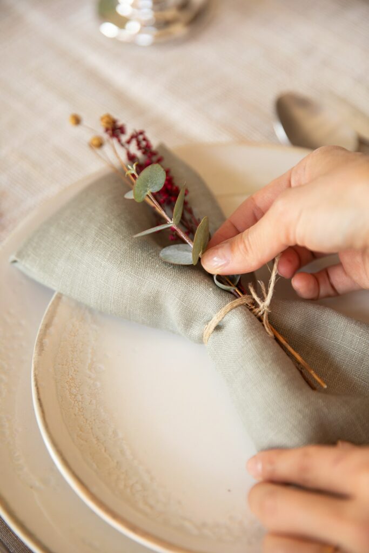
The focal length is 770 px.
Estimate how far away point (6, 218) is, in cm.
52.1
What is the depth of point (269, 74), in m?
0.59
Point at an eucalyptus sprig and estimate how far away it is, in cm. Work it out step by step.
Pixel: (166, 208)
Opposite edges: (73, 113), (315, 388)
Apparent size = sqrt((315 - 73)**2 + (388 - 113)**2) = 366 px
Actual size ~ 20.2 cm
Distance = focal length * actual size / apparent size = 770 * 20.2 / 366 = 42.5 cm
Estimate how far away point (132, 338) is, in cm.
42.4
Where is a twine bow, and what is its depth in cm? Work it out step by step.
Pixel: (250, 302)
Opposite edges: (202, 338), (280, 256)
Apparent size = sqrt((280 - 202)**2 + (338 - 256)**2) = 113 px
Actual size ~ 5.8 cm
Distance = focal length * actual size / apparent size = 770 * 5.8 / 113 = 39.5 cm
